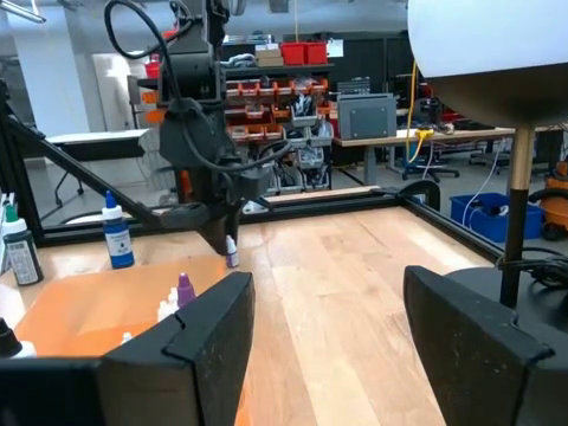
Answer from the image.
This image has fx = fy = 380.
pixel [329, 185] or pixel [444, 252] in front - pixel [444, 252]
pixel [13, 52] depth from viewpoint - 434.4 cm
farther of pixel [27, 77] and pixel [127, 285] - pixel [27, 77]
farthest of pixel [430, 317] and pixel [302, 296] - pixel [302, 296]
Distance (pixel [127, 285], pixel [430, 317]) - 41.0 cm
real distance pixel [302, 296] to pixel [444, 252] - 24.1 cm
